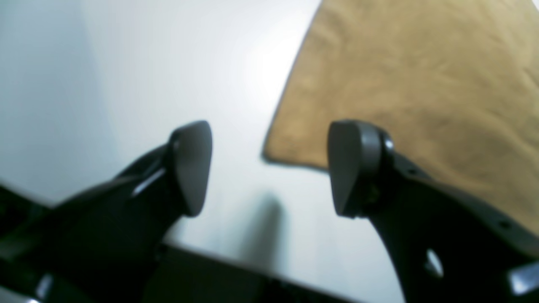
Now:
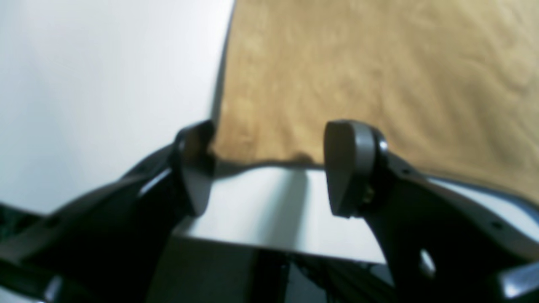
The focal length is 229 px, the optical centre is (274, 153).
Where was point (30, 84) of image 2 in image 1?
[105, 119]
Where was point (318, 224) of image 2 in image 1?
[313, 262]
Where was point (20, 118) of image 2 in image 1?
[93, 143]
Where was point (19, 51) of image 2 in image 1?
[103, 96]
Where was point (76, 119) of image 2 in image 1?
[132, 148]
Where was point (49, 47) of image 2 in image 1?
[123, 94]
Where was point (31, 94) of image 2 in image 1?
[104, 126]
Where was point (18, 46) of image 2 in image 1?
[103, 92]
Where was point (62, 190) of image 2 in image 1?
hidden
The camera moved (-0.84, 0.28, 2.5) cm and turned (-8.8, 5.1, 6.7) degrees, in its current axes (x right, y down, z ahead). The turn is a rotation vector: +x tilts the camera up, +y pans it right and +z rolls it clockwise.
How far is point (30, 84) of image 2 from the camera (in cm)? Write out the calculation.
Same point in image 1: (105, 119)
Lens distortion: too large to triangulate
Depth ≈ 10.1 cm
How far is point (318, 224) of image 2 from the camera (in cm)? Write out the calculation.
Same point in image 1: (313, 262)
Lens distortion: small
Corrected for the turn = (313, 262) rotated by (8.8, -5.1, -6.7) degrees = (300, 217)
Disparity in x = 300 − 318 = -18 px
Pixels from centre = 300 − 274 = 26 px
Depth = (focal length × move right − pixels from centre × move ahead) / disparity = (229 × (-0.84) − 26 × 2.5) / (-18) = (-192.36 − 65) / (-18) = -257.36 / (-18) = 14.3 cm
